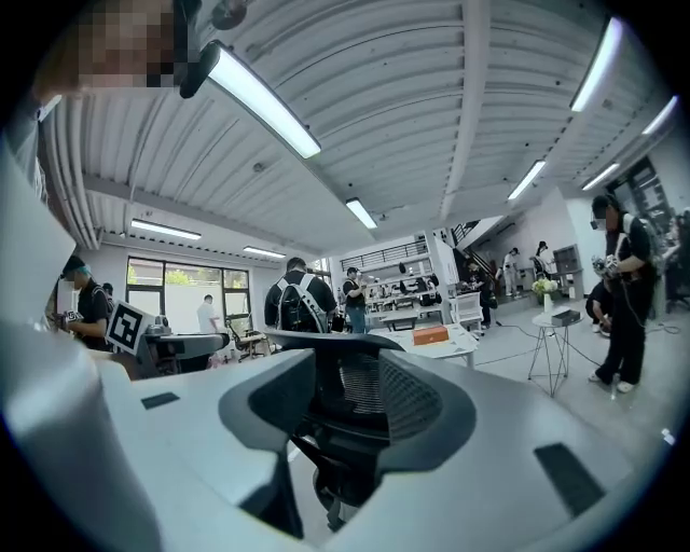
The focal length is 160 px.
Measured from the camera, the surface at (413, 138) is 62 inches away.
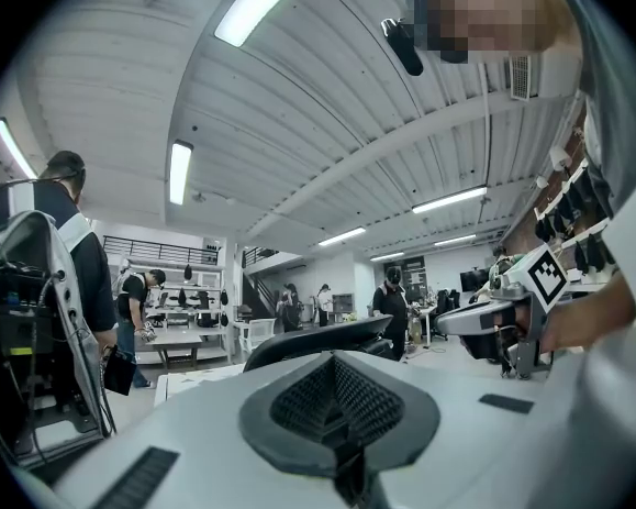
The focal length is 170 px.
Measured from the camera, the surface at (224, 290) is 116 inches away.
